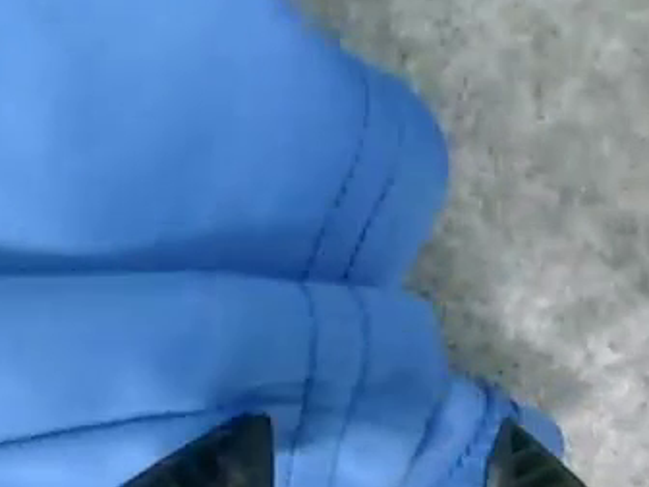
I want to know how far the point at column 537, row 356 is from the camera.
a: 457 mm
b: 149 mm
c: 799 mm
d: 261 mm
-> b
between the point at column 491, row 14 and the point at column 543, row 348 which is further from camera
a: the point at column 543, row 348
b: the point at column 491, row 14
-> a
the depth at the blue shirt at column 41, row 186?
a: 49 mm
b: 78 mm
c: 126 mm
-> c
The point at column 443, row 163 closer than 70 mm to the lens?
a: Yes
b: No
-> b
